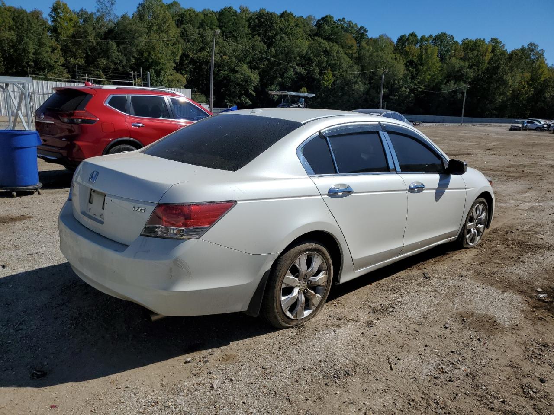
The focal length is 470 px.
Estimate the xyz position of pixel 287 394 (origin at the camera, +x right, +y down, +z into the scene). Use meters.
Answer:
(0.06, 1.13, 2.85)

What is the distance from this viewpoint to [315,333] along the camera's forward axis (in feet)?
11.8

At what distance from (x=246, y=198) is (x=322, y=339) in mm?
1248

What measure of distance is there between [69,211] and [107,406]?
166 cm

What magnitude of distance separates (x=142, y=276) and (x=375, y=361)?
167 centimetres

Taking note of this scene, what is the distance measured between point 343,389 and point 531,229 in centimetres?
531

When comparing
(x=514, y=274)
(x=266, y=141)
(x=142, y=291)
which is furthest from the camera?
(x=514, y=274)

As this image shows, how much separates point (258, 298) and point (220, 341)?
49 cm

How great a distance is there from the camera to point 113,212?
10.3 ft

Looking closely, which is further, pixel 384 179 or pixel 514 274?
pixel 514 274

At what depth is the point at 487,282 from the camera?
15.7 feet

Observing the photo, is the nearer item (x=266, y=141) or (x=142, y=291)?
(x=142, y=291)

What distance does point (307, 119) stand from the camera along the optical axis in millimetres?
3930

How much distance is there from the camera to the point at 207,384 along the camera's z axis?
291 centimetres

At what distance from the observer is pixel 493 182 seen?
1173cm

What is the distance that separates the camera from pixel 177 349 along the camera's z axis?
3324mm

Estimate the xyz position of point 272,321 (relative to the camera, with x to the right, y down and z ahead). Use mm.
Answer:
(-37, 841, 3461)

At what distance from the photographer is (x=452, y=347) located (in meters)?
3.47

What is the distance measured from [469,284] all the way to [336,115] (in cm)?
219

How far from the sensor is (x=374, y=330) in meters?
3.67

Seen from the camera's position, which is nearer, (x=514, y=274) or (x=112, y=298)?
(x=112, y=298)

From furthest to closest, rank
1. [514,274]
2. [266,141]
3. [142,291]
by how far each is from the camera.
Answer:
1. [514,274]
2. [266,141]
3. [142,291]

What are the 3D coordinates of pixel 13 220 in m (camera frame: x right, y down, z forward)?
(-3.51, 0.18, 6.27)
